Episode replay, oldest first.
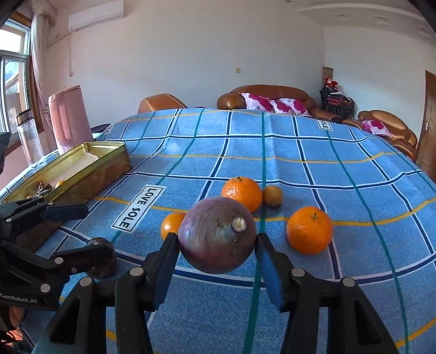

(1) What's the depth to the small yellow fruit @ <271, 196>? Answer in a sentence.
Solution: The small yellow fruit @ <271, 196> has a depth from the camera of 0.2m.
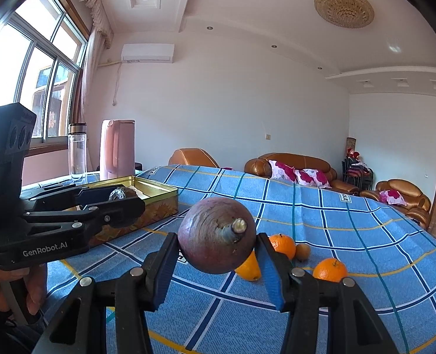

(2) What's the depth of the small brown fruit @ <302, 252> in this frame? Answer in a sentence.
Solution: The z-distance from the camera to the small brown fruit @ <302, 252> is 0.2m.
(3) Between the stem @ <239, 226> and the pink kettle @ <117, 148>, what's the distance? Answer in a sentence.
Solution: The distance of the stem @ <239, 226> from the pink kettle @ <117, 148> is about 0.5m.
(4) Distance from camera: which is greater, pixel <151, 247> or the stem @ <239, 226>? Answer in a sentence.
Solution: In terms of distance to the camera, between pixel <151, 247> and the stem @ <239, 226> the larger belongs to pixel <151, 247>.
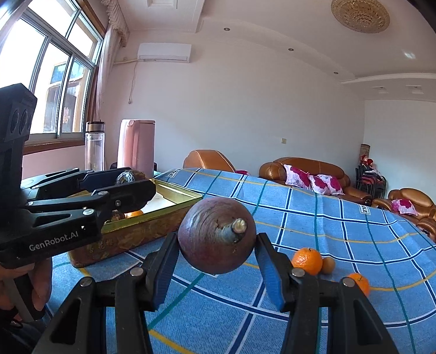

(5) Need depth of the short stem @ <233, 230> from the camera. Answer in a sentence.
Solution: The photo places the short stem @ <233, 230> at a depth of 0.1m.
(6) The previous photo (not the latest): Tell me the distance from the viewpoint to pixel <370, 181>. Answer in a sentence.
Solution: From where the picture was taken, pixel <370, 181> is about 2.9m away.
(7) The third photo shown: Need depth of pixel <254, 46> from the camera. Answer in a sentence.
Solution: Judging by eye, pixel <254, 46> is 2.5m from the camera.
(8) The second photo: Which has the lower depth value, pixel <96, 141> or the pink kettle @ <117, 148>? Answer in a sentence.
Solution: Between pixel <96, 141> and the pink kettle @ <117, 148>, the lens is nearest to the pink kettle @ <117, 148>.
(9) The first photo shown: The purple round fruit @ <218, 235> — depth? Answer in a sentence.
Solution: The camera is separated from the purple round fruit @ <218, 235> by 0.1m.
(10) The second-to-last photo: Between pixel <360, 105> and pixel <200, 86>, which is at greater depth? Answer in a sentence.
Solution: Ranking pixel <360, 105> and pixel <200, 86> by depth, the farther comes out as pixel <360, 105>.
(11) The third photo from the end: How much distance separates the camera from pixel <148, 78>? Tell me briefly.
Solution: Looking through the camera, pixel <148, 78> is about 2.1m away.
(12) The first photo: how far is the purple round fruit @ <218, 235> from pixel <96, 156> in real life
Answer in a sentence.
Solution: The distance separating pixel <96, 156> and the purple round fruit @ <218, 235> is roughly 0.4m.
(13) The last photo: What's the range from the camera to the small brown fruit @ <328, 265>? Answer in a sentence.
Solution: The distance from the camera to the small brown fruit @ <328, 265> is 0.2m.
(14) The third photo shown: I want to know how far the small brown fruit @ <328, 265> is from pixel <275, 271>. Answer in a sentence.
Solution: Taking depth into account, the small brown fruit @ <328, 265> and pixel <275, 271> are 0.2m apart.
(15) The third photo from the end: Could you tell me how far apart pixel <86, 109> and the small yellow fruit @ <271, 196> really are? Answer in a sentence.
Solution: distance from pixel <86, 109> to the small yellow fruit @ <271, 196> is roughly 2.7m
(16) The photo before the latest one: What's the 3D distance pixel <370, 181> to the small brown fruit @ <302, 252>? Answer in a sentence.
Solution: Measured in 3D, the distance from pixel <370, 181> to the small brown fruit @ <302, 252> is 4.2m.
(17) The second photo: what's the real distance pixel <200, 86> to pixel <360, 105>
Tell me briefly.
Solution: The real-world distance between pixel <200, 86> and pixel <360, 105> is approximately 3.9m.
